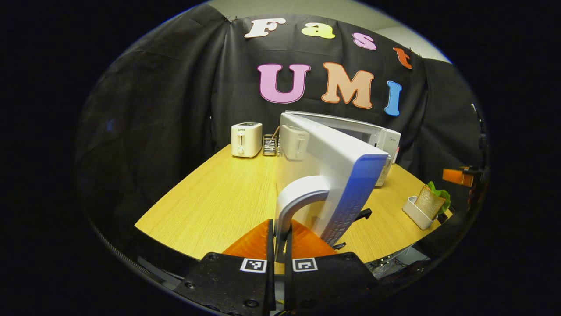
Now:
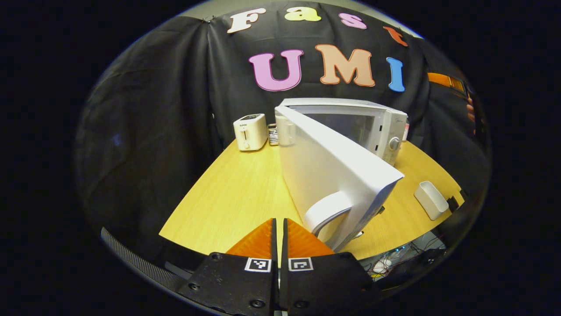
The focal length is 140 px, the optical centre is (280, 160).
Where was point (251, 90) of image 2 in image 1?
[253, 98]
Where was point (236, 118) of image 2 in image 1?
[234, 123]
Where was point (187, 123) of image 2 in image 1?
[185, 119]
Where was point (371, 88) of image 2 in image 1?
[367, 110]
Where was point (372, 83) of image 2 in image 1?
[369, 106]
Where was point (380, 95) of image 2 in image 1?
[375, 117]
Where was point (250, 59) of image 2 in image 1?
[259, 68]
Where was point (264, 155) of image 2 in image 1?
[258, 163]
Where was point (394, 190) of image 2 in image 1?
[384, 203]
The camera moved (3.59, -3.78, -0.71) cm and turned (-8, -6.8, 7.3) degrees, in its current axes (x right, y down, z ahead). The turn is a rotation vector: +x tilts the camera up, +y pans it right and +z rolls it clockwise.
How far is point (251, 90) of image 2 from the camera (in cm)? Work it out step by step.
Match in image 1: (253, 98)
Lens distortion: too large to triangulate
Depth ~ 71.5 cm
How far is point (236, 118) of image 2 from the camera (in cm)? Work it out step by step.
Match in image 1: (234, 123)
Lens distortion: too large to triangulate
Depth ~ 80.0 cm
